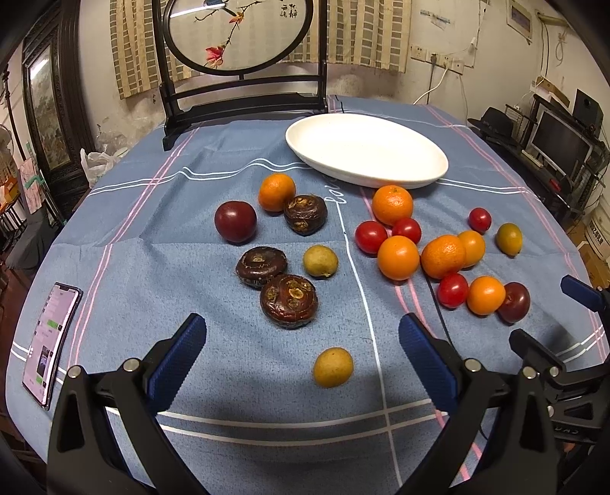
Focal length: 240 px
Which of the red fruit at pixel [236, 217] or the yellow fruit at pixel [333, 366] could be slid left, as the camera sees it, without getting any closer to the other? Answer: the red fruit
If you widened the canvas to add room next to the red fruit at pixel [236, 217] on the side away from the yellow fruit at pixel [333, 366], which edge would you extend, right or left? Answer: left
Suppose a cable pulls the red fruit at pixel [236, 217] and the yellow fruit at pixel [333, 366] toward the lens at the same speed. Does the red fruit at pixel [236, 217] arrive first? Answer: no
